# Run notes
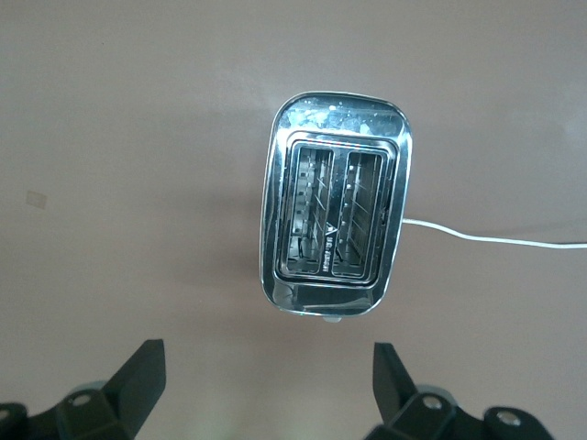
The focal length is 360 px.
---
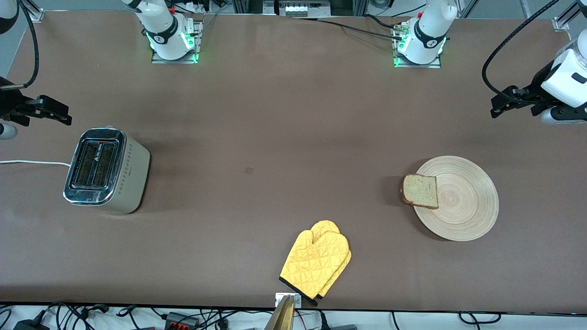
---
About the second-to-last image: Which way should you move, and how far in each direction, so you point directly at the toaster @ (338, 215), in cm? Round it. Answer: right: 6 cm / up: 4 cm
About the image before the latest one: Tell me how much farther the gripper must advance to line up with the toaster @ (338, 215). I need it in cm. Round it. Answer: roughly 23 cm
